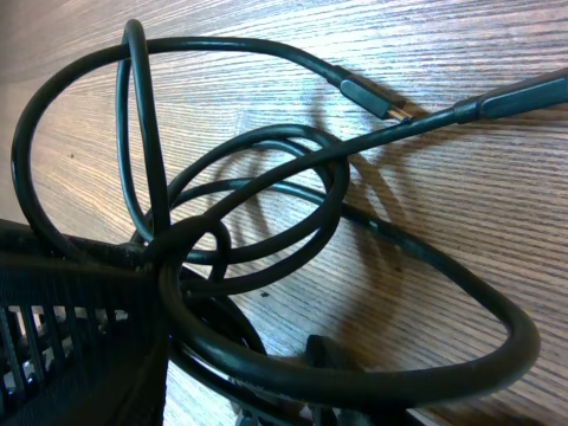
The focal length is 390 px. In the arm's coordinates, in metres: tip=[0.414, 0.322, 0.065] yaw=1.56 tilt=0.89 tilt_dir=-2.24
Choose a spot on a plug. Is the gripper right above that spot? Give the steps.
Plug: pixel (546, 90)
Spot straight below the gripper: (375, 312)
Offset right in the picture ≈ 0.056 m
Offset up in the picture ≈ 0.070 m
Picture right, in the arm's axes = (cos(yaw), sin(yaw)) = (cos(1.56), sin(1.56)) = (0.011, 1.000)
Picture up, in the arm's axes = (-sin(yaw), cos(yaw)) = (-1.000, 0.011)
Move = offset right × picture right + offset up × picture up = 0.056 × (0.011, 1.000) + 0.070 × (-1.000, 0.011) = (-0.069, 0.057) m
Goal = tip + move = (0.414, 0.322) + (-0.069, 0.057) = (0.345, 0.379) m
Distance to move = √((-0.069)² + 0.057²) = 0.089 m
Lined up (within 0.02 m)? 0.089 ≥ 0.02, so no
